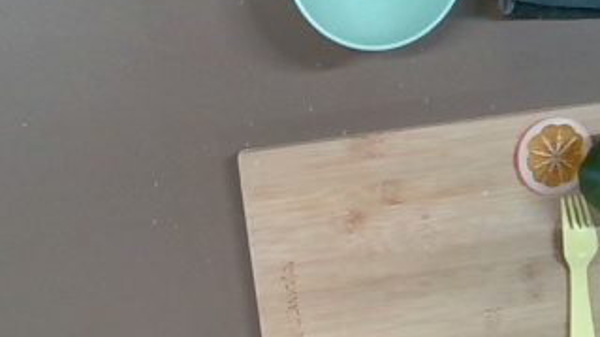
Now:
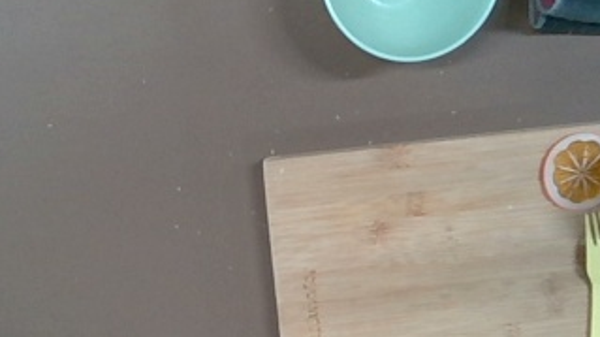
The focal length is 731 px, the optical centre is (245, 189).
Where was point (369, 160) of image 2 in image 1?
[343, 150]
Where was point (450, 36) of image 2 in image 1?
[418, 24]
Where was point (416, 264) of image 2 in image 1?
[394, 252]
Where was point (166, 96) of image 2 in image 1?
[139, 92]
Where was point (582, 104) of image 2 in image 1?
[554, 88]
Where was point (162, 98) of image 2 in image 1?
[136, 94]
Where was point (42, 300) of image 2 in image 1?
[23, 298]
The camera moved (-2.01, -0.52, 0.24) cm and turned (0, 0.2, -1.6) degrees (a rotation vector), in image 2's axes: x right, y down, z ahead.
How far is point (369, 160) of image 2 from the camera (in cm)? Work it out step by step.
Match in image 1: (343, 150)
Lens distortion: small
Corrected for the turn = (343, 150) rotated by (0, -0.2, 1.6) degrees = (341, 153)
Shift in x = 341 - 369 = -28 px
Pixels from centre = 341 - 245 = 96 px
Depth = (focal length · move right - pixels from centre · move ahead) / shift = (731 · (-2.01) - 96 · 0.24) / (-28) = (-1469.31 - 23.04) / (-28) = -1492.35 / (-28) = 53.3 cm
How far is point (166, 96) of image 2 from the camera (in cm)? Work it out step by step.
Match in image 1: (139, 92)
Lens distortion: small
Corrected for the turn = (139, 92) rotated by (0, -0.2, 1.6) degrees = (139, 89)
Shift in x = 139 - 166 = -27 px
Pixels from centre = 139 - 245 = -106 px
Depth = (focal length · move right - pixels from centre · move ahead) / shift = (731 · (-2.01) - (-106) · 0.24) / (-27) = (-1469.31 - (-25.44)) / (-27) = -1443.87 / (-27) = 53.5 cm
